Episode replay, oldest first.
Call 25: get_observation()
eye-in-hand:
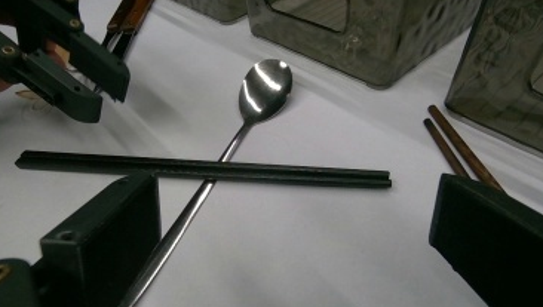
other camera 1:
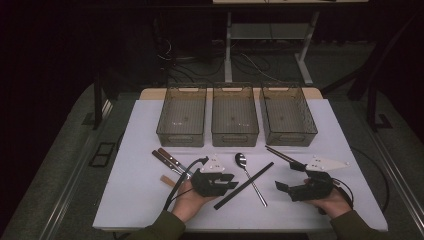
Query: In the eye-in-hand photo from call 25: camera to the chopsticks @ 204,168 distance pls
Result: 19.0cm
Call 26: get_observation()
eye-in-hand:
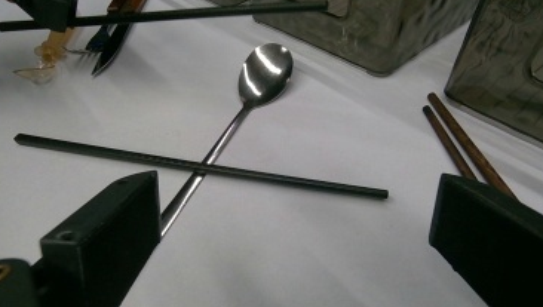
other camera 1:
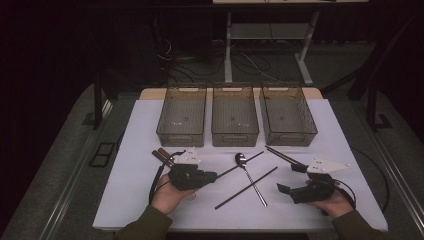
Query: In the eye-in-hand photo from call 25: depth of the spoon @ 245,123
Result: 21.7cm
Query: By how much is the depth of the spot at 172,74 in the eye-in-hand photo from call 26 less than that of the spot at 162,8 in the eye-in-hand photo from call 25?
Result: 12.6cm
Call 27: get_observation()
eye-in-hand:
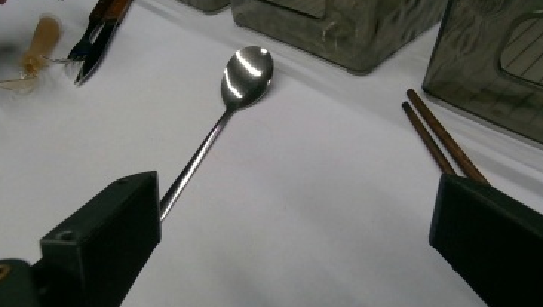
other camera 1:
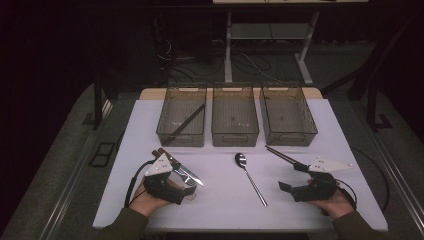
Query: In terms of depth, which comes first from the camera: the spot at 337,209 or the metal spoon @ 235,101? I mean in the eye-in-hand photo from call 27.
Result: The spot at 337,209
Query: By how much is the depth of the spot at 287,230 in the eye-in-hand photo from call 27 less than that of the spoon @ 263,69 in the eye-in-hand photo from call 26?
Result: 6.7cm
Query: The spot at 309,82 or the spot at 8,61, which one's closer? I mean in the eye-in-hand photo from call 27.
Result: The spot at 309,82
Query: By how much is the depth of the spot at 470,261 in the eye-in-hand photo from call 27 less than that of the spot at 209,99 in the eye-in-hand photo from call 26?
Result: 14.9cm
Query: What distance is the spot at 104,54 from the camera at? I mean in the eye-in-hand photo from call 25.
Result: 19.1cm
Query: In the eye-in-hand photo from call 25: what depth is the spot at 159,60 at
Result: 29.7cm
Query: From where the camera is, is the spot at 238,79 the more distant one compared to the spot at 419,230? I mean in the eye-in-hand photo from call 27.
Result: Yes
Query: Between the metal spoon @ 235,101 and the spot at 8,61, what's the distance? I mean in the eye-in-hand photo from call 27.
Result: 25.7cm
